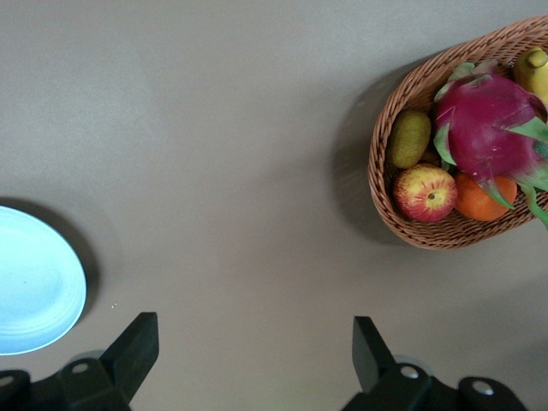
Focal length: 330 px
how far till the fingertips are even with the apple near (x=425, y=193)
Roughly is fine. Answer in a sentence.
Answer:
Along the gripper's pointing direction, the apple near (x=425, y=193) lies ahead of the fingertips by 0.23 m.
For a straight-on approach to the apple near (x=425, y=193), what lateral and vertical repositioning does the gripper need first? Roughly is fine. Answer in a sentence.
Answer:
The gripper is lined up with the apple near (x=425, y=193) once it moves 0.18 m to the right and 0.06 m up.
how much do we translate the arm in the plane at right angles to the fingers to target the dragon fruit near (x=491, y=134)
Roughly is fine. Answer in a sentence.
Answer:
To line the gripper up with the dragon fruit near (x=491, y=134), it should move 0.23 m to the right and 0.12 m up.
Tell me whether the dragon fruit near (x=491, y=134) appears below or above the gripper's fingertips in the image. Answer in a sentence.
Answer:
In the image, the dragon fruit near (x=491, y=134) is above the gripper's fingertips.
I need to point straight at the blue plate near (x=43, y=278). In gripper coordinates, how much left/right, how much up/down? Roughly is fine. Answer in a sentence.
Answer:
The alignment correction needed for the blue plate near (x=43, y=278) in the end effector's frame is 0.28 m to the left and 0.05 m down.
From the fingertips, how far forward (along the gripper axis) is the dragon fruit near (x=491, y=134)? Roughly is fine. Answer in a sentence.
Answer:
Ignoring sideways offset, the dragon fruit near (x=491, y=134) is ahead of the fingertips along the gripper's axis by 0.19 m.
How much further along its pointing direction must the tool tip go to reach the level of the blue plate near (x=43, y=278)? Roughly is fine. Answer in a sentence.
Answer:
In the pointing direction, the distance still to close between the jaws and the blue plate near (x=43, y=278) is 0.25 m.
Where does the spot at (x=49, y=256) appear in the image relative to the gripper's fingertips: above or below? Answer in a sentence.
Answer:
The spot at (x=49, y=256) appears above the gripper's fingertips in the image.
